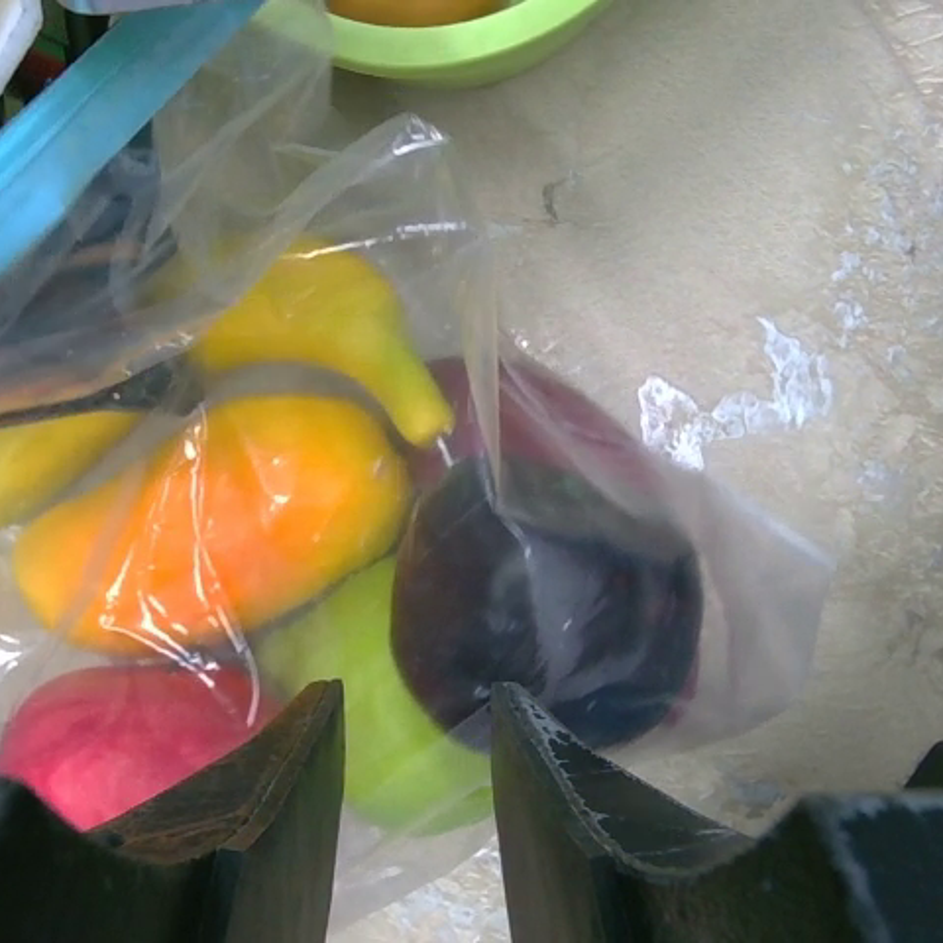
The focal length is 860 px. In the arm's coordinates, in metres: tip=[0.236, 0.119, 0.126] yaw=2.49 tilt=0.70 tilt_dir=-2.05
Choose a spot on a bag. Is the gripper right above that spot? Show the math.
Bag: pixel (132, 482)
Going straight down, the gripper lands at: (469, 580)
Offset right in the picture ≈ -0.080 m
Offset up in the picture ≈ 0.032 m
Picture right, in the arm's axes = (cos(yaw), sin(yaw)) = (cos(2.49), sin(2.49)) = (-0.795, 0.606)
Picture up, in the arm's axes = (-sin(yaw), cos(yaw)) = (-0.606, -0.795)
Move = offset right × picture right + offset up × picture up = -0.080 × (-0.795, 0.606) + 0.032 × (-0.606, -0.795) = (0.044, -0.074) m
Target = tip + move = (0.236, 0.119) + (0.044, -0.074) = (0.280, 0.045) m
Distance to move = √(0.044² + (-0.074)²) = 0.086 m
Lined up (within 0.02 m)? 0.086 ≥ 0.02, so no
